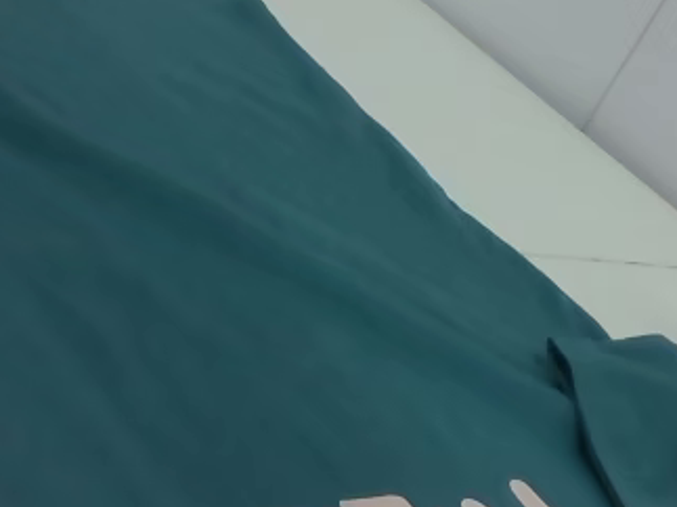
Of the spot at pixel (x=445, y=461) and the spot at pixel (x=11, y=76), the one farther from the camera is the spot at pixel (x=11, y=76).
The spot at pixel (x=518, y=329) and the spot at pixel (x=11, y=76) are 26cm apart.
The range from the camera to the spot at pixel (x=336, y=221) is 60cm.
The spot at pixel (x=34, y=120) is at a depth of 53cm.
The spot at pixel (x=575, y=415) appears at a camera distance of 54cm.
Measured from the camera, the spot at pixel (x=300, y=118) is 70cm away.
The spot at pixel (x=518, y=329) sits 60cm from the camera.
